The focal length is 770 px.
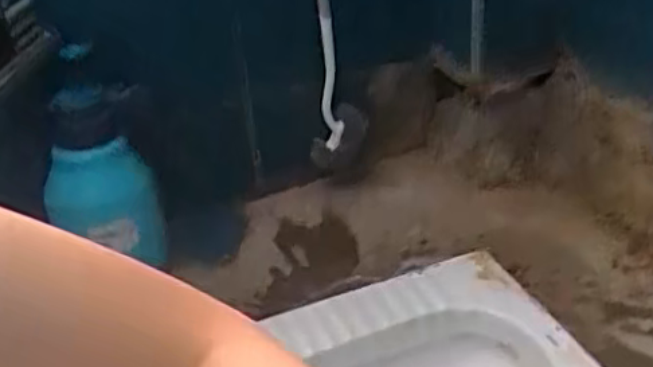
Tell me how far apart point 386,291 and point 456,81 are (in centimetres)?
33.4

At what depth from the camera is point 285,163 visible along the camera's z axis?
130.8cm

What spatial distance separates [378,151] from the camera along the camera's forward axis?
1.269 m

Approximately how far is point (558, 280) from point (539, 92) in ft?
1.057

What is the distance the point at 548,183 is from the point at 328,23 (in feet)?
1.409

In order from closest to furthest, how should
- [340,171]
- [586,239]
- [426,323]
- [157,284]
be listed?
1. [157,284]
2. [426,323]
3. [586,239]
4. [340,171]

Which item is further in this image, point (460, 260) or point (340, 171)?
point (340, 171)

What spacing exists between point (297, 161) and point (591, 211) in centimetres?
47.9

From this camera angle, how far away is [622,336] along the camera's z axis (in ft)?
3.120

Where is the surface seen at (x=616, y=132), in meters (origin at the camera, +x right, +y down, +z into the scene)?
(0.383, -0.068, 1.015)

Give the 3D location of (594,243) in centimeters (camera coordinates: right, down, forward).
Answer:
(40.5, 9.1, 115.9)

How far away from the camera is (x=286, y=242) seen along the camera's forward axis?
118.8 cm

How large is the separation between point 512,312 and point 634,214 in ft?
0.851

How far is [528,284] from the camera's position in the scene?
3.457ft

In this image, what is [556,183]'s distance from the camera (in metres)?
1.184

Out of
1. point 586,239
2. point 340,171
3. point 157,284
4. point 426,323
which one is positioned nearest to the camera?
point 157,284

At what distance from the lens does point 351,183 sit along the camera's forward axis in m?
1.299

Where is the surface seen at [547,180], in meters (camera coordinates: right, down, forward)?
(0.345, -0.004, 1.195)

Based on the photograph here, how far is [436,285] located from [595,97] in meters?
0.413

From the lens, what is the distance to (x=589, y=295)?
100.5cm

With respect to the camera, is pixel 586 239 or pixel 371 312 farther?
pixel 586 239

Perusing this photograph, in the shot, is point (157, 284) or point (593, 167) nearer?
point (157, 284)

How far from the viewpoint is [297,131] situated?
4.072 feet
